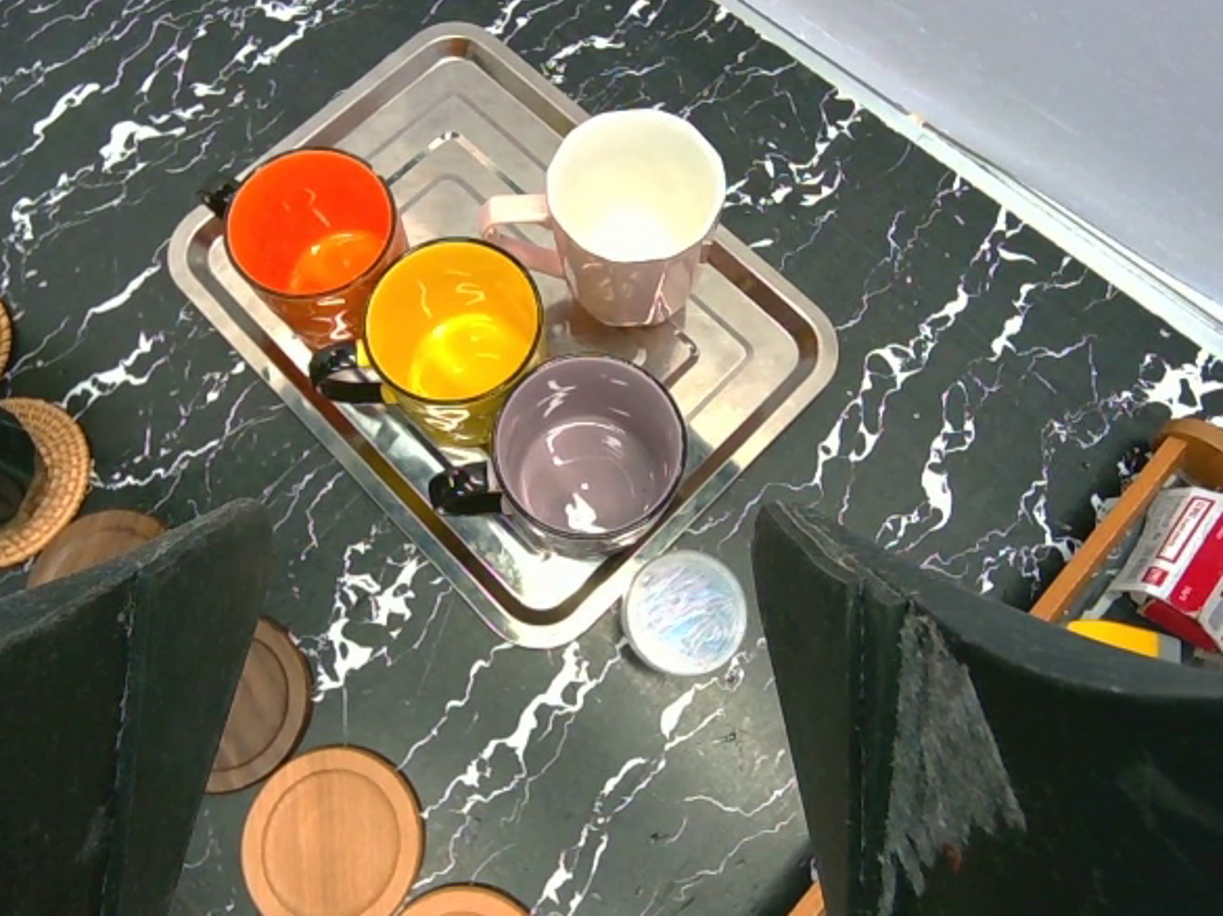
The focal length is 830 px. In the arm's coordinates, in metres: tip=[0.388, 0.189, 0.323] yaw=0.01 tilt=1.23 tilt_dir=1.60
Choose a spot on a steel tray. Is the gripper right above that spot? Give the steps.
Steel tray: at (454, 120)
Going straight down, the gripper lands at: (556, 646)
Gap right in the image ≈ -0.063 m
Gap up in the image ≈ 0.331 m
Image right, in the arm's axes = (cos(yaw), sin(yaw)) = (cos(0.01), sin(0.01)) = (1.000, 0.010)
Image up, in the arm's axes = (-sin(yaw), cos(yaw)) = (-0.010, 1.000)
Move = gap right * image right + gap up * image up = -0.063 * (1.000, 0.010) + 0.331 * (-0.010, 1.000) = (-0.066, 0.330) m
New position = tip + move = (0.388, 0.189) + (-0.066, 0.330) = (0.322, 0.519) m
Length of the move = sqrt((-0.066)^2 + 0.330^2) = 0.337 m
Lined up (within 0.02 m)? 0.337 >= 0.02, so no
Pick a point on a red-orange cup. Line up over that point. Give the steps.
Red-orange cup: at (314, 235)
Going straight down, the gripper lands at: (556, 646)
Gap right in the image ≈ -0.140 m
Gap up in the image ≈ 0.233 m
Image right, in the arm's axes = (cos(yaw), sin(yaw)) = (cos(0.01), sin(0.01)) = (1.000, 0.010)
Image up, in the arm's axes = (-sin(yaw), cos(yaw)) = (-0.010, 1.000)
Move = gap right * image right + gap up * image up = -0.140 * (1.000, 0.010) + 0.233 * (-0.010, 1.000) = (-0.142, 0.232) m
New position = tip + move = (0.388, 0.189) + (-0.142, 0.232) = (0.246, 0.421) m
Length of the move = sqrt((-0.142)^2 + 0.232^2) = 0.272 m
Lined up before the move (within 0.02 m)? 0.272 >= 0.02, so no
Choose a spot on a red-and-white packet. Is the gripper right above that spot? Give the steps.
Red-and-white packet: at (1169, 576)
Going straight down, the gripper lands at: (556, 646)
Gap right in the image ≈ 0.303 m
Gap up in the image ≈ 0.026 m
Image right, in the arm's axes = (cos(yaw), sin(yaw)) = (cos(0.01), sin(0.01)) = (1.000, 0.010)
Image up, in the arm's axes = (-sin(yaw), cos(yaw)) = (-0.010, 1.000)
Move = gap right * image right + gap up * image up = 0.303 * (1.000, 0.010) + 0.026 * (-0.010, 1.000) = (0.303, 0.029) m
New position = tip + move = (0.388, 0.189) + (0.303, 0.029) = (0.691, 0.218) m
Length of the move = sqrt(0.303^2 + 0.029^2) = 0.304 m
Lined up (within 0.02 m)? 0.304 >= 0.02, so no
